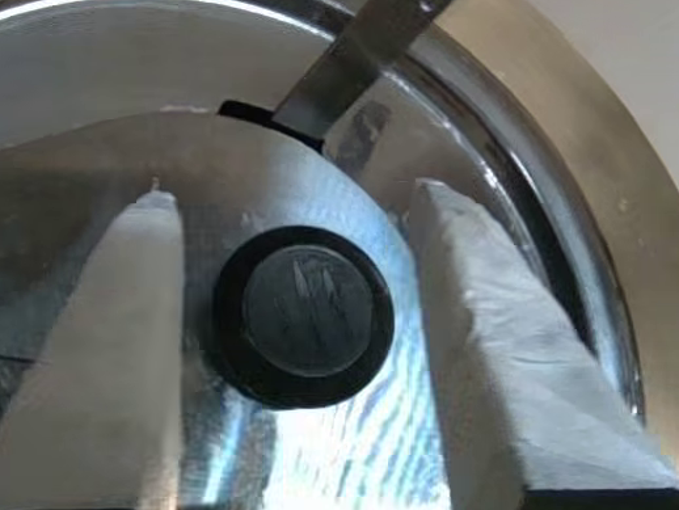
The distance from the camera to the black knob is 19.8 centimetres.
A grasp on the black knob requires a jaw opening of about 4.3 centimetres.
